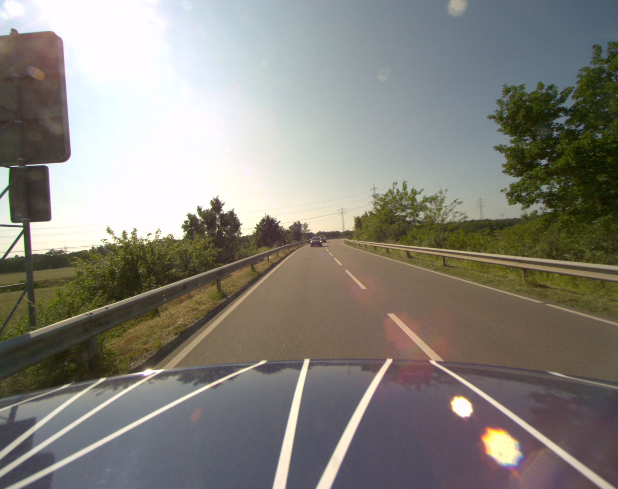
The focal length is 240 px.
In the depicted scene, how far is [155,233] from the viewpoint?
10692mm

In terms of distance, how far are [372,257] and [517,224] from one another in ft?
197

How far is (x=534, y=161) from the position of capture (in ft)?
28.9

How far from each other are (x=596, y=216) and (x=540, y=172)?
2.74 m

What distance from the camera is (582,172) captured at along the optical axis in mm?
7727

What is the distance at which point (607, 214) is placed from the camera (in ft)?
25.1

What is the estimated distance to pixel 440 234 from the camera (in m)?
18.3

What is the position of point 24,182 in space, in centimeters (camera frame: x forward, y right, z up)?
(319, -378, 82)

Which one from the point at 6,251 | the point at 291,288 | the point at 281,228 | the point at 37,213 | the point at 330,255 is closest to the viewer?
the point at 6,251

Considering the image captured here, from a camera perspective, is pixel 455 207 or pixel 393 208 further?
pixel 393 208

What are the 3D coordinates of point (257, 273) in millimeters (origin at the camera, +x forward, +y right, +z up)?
(11235, -2366, -1300)

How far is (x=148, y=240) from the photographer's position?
1033 centimetres

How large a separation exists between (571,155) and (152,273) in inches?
613

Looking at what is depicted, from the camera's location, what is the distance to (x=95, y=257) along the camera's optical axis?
921 centimetres

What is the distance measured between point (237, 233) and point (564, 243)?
21.2 m

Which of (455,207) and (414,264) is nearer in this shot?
(414,264)

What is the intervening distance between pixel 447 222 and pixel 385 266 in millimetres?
9604

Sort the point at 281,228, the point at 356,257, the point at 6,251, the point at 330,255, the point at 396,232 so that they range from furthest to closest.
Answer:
the point at 281,228
the point at 396,232
the point at 330,255
the point at 356,257
the point at 6,251

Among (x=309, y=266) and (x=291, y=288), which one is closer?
(x=291, y=288)

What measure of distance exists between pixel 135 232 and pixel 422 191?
2960 cm

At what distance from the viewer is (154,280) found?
988 cm

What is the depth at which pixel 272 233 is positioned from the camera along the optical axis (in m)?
39.0

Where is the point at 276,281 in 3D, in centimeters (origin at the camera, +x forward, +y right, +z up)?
(913, -121, -138)
